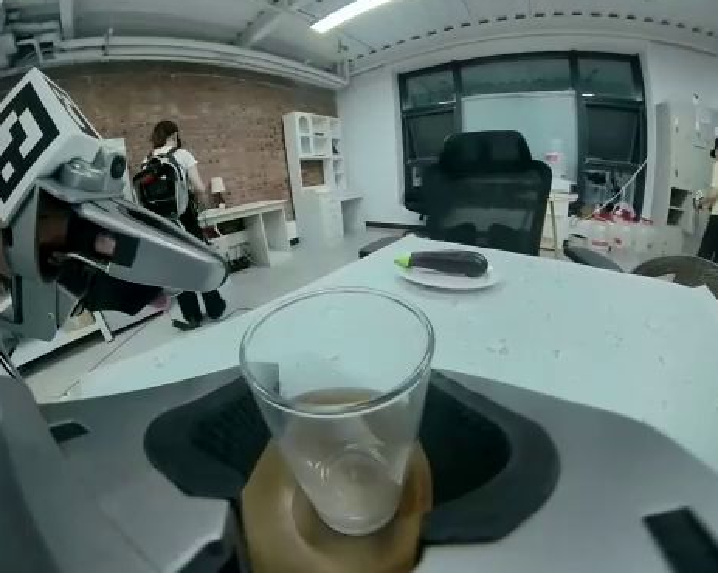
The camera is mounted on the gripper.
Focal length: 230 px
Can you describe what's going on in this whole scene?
A gripper holds a clear glass close to the camera, in front of a white table with a plate on it. Behind the table are a black office chair, a large dark-framed window and white shelving. On the left, a person wearing a backpack stands near a brick wall, and part of another device with a black-and-white marker is in view.
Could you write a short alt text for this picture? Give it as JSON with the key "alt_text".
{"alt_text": "A gripper holds a clear glass in front of a white table, in a room with a brick wall and an office chair."}
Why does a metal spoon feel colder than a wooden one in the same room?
Metal conducts heat away from your hand faster than wood does, so it feels colder even at the same temperature.
quick q: the point at <163, 277> under 0.2m from the cam?
Yes
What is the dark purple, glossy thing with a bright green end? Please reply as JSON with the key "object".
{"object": "eggplant"}
